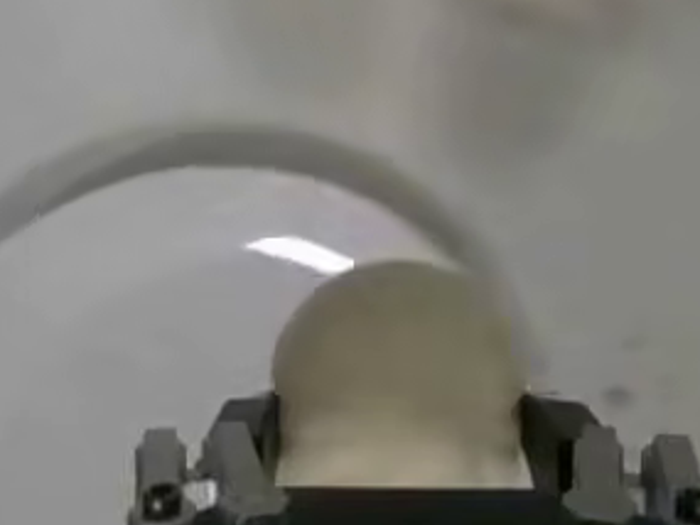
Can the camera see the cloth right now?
no
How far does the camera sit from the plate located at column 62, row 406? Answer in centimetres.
36.4
